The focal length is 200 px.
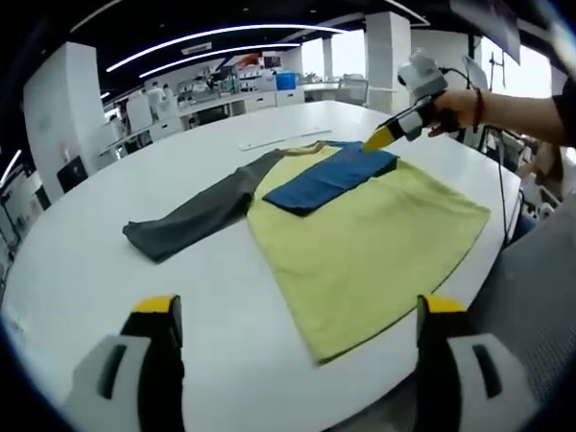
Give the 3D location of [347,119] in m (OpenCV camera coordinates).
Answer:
(0.236, -0.391, 0.730)

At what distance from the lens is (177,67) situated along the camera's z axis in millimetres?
4334

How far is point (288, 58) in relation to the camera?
5.375m

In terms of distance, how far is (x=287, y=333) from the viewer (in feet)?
0.538

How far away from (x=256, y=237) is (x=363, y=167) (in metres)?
0.258

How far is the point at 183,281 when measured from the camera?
217 millimetres

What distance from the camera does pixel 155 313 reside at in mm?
76

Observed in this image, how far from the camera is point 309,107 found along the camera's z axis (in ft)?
3.288

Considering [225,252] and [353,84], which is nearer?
[225,252]

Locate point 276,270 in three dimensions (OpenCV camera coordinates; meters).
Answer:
(-0.014, 0.061, 0.224)

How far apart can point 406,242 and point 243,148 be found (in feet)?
1.592

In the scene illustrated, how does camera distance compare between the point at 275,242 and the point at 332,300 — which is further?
the point at 275,242

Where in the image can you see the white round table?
[86,276]

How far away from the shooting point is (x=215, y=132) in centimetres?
77.7

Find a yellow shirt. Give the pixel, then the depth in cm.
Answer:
(374, 242), 23.7 cm

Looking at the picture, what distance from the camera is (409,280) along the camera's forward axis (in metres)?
0.186

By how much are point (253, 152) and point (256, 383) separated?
1.655 ft

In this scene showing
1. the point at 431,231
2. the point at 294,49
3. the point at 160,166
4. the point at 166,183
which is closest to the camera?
the point at 431,231

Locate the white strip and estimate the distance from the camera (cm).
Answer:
(274,139), 57.8 cm

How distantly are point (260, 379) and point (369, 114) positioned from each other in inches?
38.97
